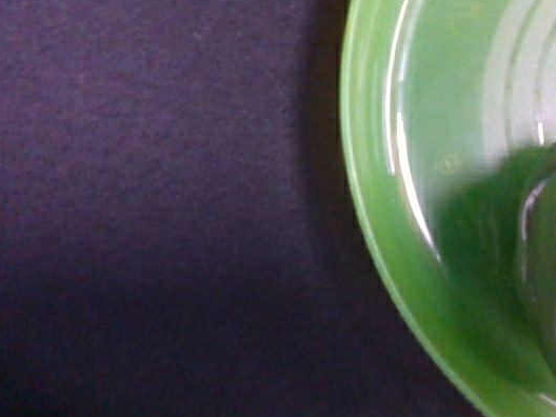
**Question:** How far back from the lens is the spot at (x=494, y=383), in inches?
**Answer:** approximately 5.8 inches

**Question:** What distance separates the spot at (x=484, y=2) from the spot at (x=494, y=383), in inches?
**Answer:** approximately 3.6 inches

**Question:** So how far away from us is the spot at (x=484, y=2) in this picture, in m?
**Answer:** approximately 0.159 meters

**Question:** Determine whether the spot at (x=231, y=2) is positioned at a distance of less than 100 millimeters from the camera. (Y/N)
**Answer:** N

